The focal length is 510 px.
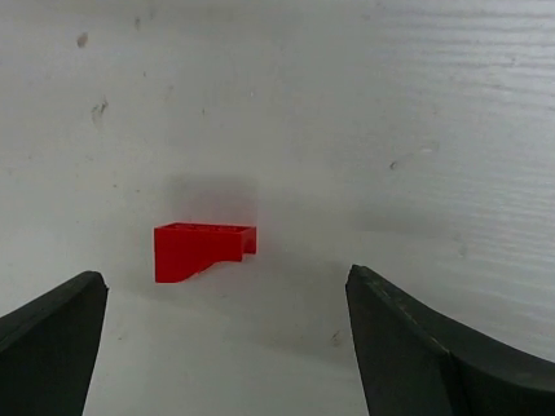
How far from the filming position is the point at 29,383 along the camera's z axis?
0.09m

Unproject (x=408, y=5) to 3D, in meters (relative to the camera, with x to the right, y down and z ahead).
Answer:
(0.039, -0.061, 0.157)

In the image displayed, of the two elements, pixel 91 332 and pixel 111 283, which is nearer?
pixel 91 332

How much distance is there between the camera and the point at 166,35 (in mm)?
179

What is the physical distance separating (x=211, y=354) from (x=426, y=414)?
0.11 m

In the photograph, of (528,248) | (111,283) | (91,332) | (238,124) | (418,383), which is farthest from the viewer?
(111,283)

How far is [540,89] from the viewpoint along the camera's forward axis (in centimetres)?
15.0

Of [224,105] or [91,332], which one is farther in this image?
[224,105]

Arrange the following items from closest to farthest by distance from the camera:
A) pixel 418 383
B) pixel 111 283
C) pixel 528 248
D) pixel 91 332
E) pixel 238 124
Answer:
pixel 418 383, pixel 91 332, pixel 528 248, pixel 238 124, pixel 111 283

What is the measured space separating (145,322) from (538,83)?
154 millimetres

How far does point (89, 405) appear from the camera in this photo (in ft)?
0.67

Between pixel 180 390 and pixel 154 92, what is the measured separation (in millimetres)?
112

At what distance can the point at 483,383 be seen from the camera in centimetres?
6.9

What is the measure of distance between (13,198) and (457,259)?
0.562ft

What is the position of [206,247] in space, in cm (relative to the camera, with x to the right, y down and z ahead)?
(-2.3, 1.3, 16.7)

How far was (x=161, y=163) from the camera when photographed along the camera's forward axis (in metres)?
0.18

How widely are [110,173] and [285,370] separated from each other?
0.10 meters

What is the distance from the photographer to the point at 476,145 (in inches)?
6.12

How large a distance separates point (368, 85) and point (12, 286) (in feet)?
0.54

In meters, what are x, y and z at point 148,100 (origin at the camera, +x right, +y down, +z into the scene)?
(-0.047, -0.039, 0.183)

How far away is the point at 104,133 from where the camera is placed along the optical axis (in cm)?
19.0

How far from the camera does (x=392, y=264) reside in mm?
165
